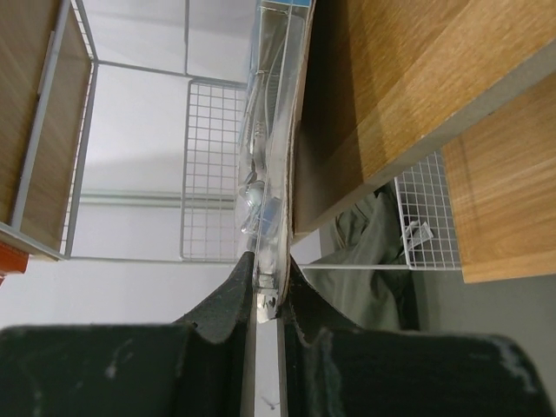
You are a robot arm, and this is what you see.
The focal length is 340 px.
[request] Tell me the distance between the spot at <422, 89> and the spot at <412, 172>. Give it in m. No need to be exact. Reply in plain English.
[reply] Measured in 3D, the distance from the spot at <422, 89> to the spot at <412, 172> is 0.42 m.
[request] Between the spot at <331, 174> and the spot at <455, 186>, what's closest to the camera? Reply in plain English.
[reply] Weighing the spot at <331, 174> against the spot at <455, 186> for camera distance, the nearer is the spot at <331, 174>.
[request] quick q: the spot at <228, 216> under 0.35 m from the cam?
[reply] No
[request] The spot at <531, 327> vs the spot at <162, 251>, which is nearer the lens? Reply in plain English.
[reply] When the spot at <531, 327> and the spot at <162, 251> are compared by distance to the camera, the closer is the spot at <531, 327>.
[request] What's the camera's distance to the spot at <422, 89> in m? No need to be exact. Reply in plain English.
[reply] Seen from the camera, the spot at <422, 89> lies at a depth of 0.09 m.
